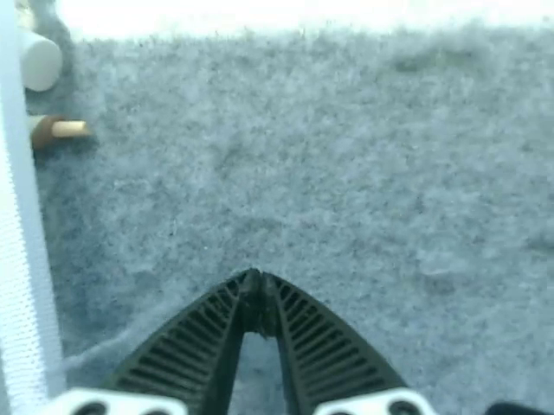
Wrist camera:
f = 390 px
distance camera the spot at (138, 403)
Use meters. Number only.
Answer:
0.074
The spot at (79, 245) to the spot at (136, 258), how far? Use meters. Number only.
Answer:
0.022
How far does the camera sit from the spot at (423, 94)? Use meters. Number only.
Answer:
0.147
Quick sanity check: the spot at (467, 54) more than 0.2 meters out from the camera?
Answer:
No.
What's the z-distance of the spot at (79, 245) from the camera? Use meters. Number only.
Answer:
0.144
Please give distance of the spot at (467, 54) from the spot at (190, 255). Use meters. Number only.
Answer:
0.129
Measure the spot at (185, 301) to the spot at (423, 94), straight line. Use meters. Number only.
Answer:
0.116
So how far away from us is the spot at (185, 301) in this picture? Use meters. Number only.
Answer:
0.140
